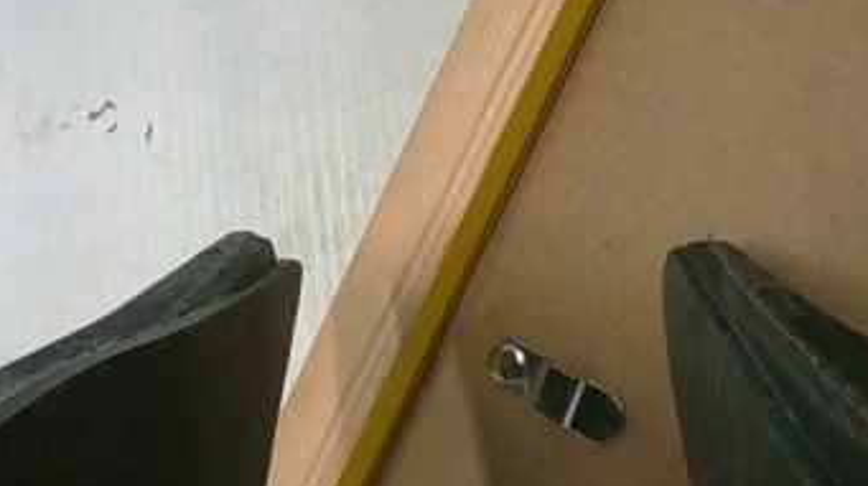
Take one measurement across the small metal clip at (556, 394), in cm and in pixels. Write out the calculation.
True size ~ 2.3 cm
Edges: (489, 357), (621, 429)
Size in the image = sqrt((621 - 489)**2 + (429 - 357)**2) = 150 px
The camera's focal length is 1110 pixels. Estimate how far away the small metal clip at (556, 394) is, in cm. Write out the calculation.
Distance from the camera = focal length * true size / size in the image = 1110 * 2.3 / 150 = 17.0 cm
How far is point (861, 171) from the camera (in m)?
0.144
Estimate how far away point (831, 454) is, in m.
0.083
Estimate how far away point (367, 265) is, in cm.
17.2
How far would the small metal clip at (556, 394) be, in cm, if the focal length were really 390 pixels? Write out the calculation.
Distance from the camera = focal length * true size / size in the image = 390 * 2.3 / 150 = 6.0 cm
